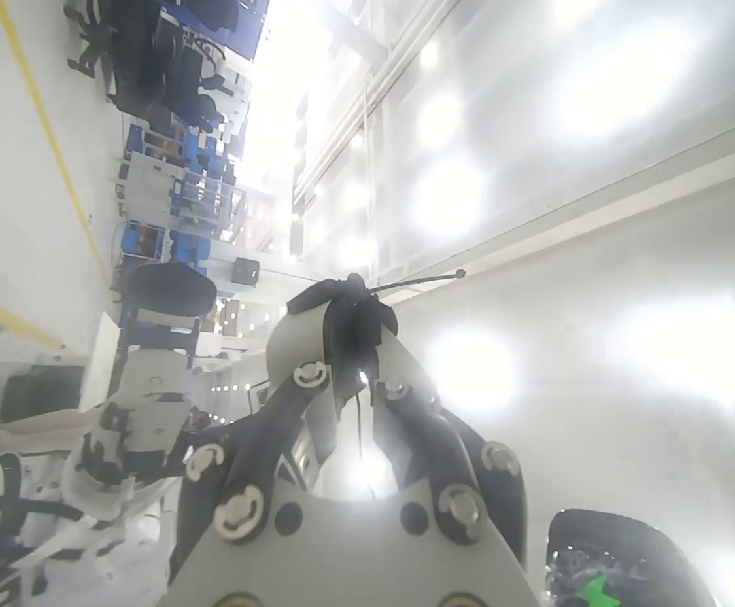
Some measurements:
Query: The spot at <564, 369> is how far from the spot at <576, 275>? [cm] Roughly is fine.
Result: About 158 cm apart.
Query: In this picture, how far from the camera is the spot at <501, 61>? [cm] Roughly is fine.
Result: Its depth is about 620 cm.
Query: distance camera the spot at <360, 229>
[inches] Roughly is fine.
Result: It's about 371 in away.
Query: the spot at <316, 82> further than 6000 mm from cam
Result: Yes.
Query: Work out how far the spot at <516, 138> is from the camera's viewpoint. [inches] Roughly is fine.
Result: Close to 223 in.
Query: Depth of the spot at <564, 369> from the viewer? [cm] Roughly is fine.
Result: It's about 494 cm away.
